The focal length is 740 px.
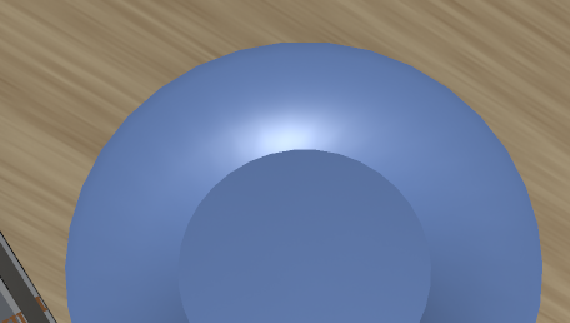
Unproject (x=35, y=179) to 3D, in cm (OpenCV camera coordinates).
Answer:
(-7.7, 0.6, 23.3)

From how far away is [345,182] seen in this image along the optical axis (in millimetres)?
227

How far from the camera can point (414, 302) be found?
23.1 cm

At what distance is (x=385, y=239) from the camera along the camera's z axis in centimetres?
22.9

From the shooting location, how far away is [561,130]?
0.227 meters

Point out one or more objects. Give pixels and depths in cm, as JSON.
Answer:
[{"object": "plate", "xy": [305, 269], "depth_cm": 23.0}]

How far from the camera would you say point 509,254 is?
0.219 meters

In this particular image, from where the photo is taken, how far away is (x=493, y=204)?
0.713 ft

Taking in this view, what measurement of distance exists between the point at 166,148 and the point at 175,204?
0.018m

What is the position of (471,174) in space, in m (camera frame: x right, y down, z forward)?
(0.055, 0.004, 0.217)

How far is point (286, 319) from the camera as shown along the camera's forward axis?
233mm

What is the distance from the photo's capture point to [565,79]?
22.5 cm
